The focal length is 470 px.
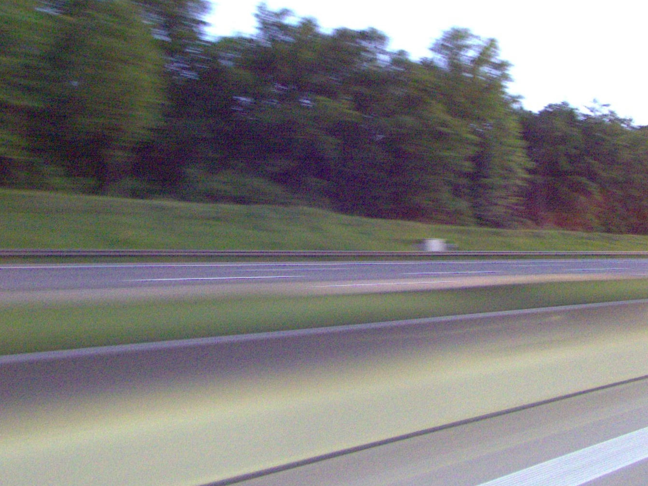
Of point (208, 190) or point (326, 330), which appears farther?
point (208, 190)

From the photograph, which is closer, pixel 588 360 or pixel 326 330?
pixel 326 330

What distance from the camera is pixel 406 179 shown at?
47.2 meters

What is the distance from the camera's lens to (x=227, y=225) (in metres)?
33.1

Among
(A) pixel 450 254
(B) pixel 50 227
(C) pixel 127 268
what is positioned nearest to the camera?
(C) pixel 127 268

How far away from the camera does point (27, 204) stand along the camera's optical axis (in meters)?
28.6

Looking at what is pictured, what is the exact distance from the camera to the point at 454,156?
44921 mm

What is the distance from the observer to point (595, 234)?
5953 cm

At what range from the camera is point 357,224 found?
39.8 metres

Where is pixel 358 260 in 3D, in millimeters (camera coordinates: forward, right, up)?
(33481, 2430, -1154)

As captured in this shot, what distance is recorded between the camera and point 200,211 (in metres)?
33.7

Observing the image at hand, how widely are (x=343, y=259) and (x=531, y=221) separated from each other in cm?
5017

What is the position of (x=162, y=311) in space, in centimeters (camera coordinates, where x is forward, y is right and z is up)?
(370, -127, -52)

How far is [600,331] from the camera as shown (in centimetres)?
541

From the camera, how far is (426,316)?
4.32m

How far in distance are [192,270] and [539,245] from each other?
38.9m

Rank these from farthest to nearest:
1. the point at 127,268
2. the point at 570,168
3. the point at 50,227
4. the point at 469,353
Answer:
the point at 570,168 > the point at 50,227 > the point at 127,268 > the point at 469,353

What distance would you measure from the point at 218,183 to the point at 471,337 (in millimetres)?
39004

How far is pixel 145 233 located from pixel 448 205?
114 ft

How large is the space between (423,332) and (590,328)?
97.0 inches

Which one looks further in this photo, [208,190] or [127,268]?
[208,190]

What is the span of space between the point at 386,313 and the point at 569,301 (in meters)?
2.93

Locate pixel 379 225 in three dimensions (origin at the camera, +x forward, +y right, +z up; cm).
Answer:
(4166, 481, 146)
